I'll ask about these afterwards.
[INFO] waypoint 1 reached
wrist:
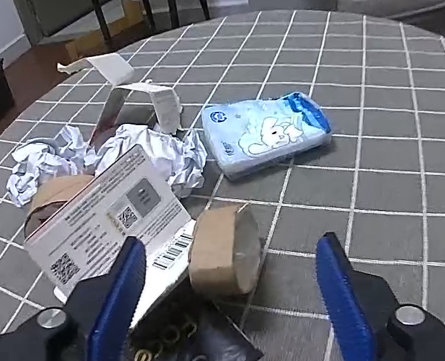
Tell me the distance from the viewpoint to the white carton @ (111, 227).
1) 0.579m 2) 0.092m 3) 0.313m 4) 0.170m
4
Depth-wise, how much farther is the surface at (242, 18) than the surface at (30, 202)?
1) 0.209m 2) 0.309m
1
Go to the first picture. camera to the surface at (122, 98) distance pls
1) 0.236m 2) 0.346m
1
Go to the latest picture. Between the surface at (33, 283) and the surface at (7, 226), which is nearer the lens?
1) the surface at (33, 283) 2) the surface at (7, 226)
1
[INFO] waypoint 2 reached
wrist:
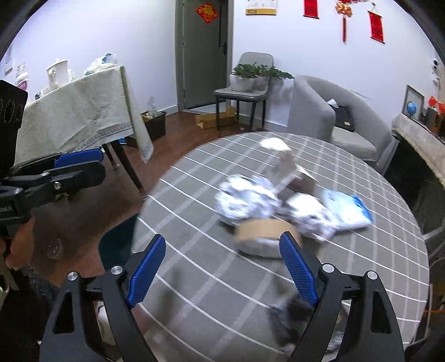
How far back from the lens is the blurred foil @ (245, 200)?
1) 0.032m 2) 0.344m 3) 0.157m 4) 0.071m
3
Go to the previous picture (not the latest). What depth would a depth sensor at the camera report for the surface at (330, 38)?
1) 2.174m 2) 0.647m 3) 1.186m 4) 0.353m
4
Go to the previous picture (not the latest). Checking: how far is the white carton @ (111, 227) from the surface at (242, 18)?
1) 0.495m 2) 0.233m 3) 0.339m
3
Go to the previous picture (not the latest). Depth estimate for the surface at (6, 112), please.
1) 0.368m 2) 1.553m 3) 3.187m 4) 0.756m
2
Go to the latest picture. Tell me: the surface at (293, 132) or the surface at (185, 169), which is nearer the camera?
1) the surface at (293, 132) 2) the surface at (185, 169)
2
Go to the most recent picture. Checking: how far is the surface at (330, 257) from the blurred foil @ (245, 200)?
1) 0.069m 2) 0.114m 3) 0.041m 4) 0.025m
2
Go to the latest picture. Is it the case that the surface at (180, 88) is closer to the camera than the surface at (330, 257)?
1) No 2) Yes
1
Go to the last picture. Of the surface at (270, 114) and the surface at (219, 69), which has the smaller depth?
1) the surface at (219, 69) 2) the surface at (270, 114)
2
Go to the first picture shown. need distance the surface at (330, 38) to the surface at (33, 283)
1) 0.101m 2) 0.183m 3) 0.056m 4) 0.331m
4
